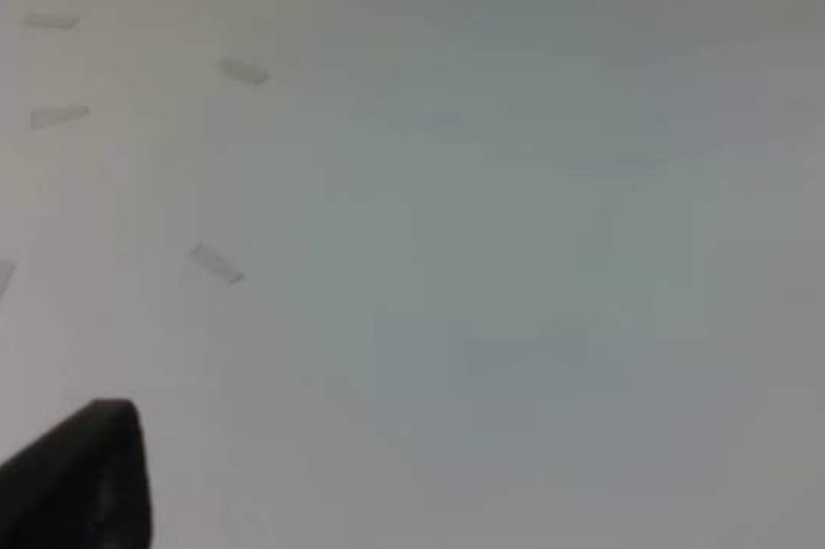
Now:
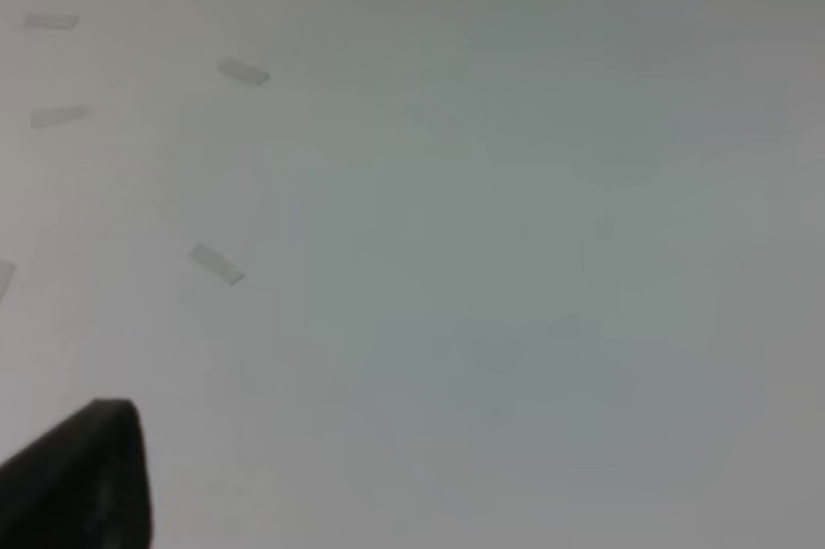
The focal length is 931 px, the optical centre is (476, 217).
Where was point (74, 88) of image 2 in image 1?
[73, 87]
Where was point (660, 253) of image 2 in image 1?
[660, 253]
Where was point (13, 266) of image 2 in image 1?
[11, 265]
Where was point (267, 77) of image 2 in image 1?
[266, 76]
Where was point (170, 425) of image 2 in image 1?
[169, 426]
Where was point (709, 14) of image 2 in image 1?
[709, 14]
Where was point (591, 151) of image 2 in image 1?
[591, 150]
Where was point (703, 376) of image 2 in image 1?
[703, 376]
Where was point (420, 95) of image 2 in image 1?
[420, 95]
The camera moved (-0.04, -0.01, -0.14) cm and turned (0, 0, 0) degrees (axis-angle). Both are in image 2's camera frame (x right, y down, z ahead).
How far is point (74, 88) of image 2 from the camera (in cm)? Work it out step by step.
Same point in image 1: (73, 87)
Lens distortion: small
Corrected for the turn = (73, 87) rotated by (0, 0, 0) degrees = (73, 87)
Disparity in x = 73 - 74 = -1 px, too small to triangulate
Estimated depth ≈ 54.6 cm
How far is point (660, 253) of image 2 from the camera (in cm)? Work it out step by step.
Same point in image 1: (660, 253)
Lens distortion: small
Corrected for the turn = (660, 253) rotated by (0, 0, 0) degrees = (660, 253)
Disparity in x = 660 - 660 = 0 px, too small to triangulate
Estimated depth ≈ 48.7 cm
